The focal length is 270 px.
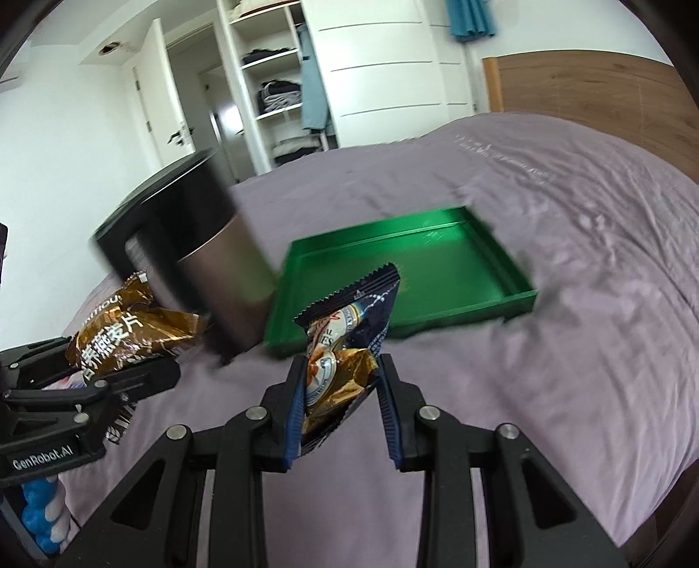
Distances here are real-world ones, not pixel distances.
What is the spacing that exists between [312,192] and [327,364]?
64.5 cm

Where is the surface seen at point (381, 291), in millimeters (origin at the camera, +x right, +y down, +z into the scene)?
(17, -1, 114)

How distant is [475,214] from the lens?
0.366m

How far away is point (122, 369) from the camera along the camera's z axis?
0.307 ft

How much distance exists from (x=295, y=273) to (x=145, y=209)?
0.848ft

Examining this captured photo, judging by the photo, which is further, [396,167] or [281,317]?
[396,167]

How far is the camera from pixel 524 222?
0.364 meters

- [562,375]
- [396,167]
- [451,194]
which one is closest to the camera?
[562,375]

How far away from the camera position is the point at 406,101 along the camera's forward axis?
4.183 feet

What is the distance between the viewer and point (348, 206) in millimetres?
536

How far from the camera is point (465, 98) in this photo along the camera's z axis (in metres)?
1.282

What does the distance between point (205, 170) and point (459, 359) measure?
30.2 cm

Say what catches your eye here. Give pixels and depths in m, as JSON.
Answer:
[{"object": "dark-blue butter cookie packet", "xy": [349, 337], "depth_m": 0.106}]

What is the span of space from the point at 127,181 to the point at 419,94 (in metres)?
2.181

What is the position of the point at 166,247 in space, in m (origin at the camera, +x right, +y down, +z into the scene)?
(-0.167, -0.044, 0.216)

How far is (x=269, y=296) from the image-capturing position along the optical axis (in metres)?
0.339

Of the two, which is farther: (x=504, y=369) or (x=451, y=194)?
(x=451, y=194)

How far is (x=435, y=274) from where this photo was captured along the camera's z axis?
1.118 ft
